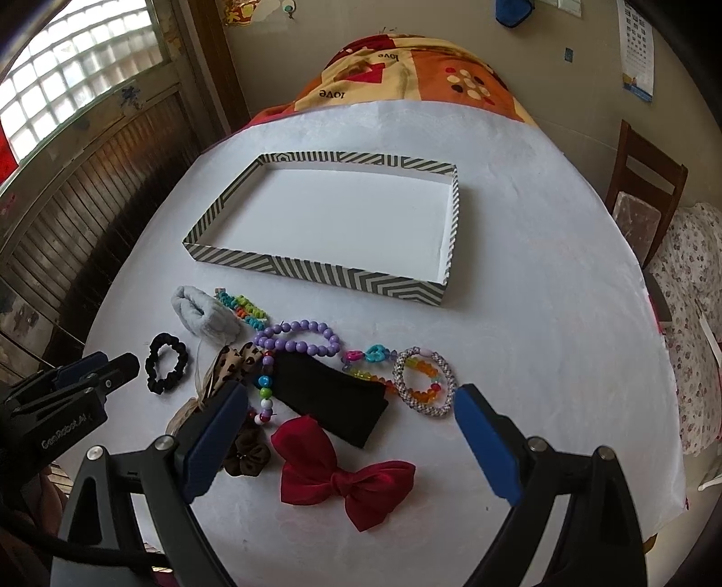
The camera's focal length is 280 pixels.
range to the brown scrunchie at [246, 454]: 18.9 cm.
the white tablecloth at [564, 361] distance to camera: 21.5 cm.
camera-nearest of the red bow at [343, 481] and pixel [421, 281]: The red bow at [343, 481].
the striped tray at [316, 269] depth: 27.1 cm.
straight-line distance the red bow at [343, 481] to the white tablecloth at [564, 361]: 24.0 cm.
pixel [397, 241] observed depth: 31.5 cm.
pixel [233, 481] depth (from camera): 19.5 cm.
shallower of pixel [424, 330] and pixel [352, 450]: Pixel [352, 450].
